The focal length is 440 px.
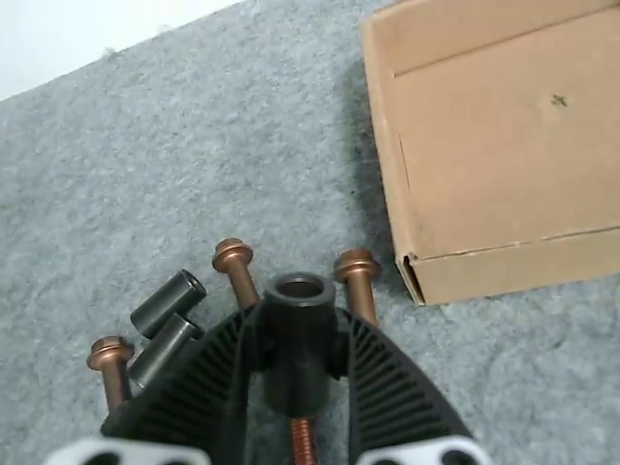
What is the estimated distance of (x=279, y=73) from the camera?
309 millimetres

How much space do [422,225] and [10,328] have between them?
9.76 inches

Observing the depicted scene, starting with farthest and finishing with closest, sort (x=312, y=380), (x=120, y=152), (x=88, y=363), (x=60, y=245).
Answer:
(x=120, y=152)
(x=60, y=245)
(x=88, y=363)
(x=312, y=380)

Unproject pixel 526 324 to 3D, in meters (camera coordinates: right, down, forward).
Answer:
(0.076, 0.034, 0.162)

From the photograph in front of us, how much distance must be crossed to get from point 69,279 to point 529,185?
0.852 ft

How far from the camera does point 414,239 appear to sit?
163 millimetres

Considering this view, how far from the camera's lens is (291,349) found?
11.6 centimetres

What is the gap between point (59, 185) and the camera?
12.99 inches

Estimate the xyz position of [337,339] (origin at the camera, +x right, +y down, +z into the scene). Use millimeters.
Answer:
(4, 29, 118)

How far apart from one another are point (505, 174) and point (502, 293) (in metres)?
0.060

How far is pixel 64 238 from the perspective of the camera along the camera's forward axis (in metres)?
0.290

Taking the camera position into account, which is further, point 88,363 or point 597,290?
point 88,363

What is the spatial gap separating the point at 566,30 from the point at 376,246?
0.524 feet

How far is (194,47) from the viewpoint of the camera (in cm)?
37.5

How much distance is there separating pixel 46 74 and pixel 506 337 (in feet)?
1.599

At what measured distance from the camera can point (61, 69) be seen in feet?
1.434

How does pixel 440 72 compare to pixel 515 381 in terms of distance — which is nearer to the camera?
pixel 515 381

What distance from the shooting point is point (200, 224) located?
25.3cm

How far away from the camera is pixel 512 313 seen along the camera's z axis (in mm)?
165

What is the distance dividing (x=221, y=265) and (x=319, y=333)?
0.366 feet

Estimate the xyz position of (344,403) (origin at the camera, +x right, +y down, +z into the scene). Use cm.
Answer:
(0.9, 6.5, 16.8)

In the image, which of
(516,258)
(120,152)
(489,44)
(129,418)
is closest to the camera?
(129,418)

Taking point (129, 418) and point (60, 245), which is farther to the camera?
point (60, 245)
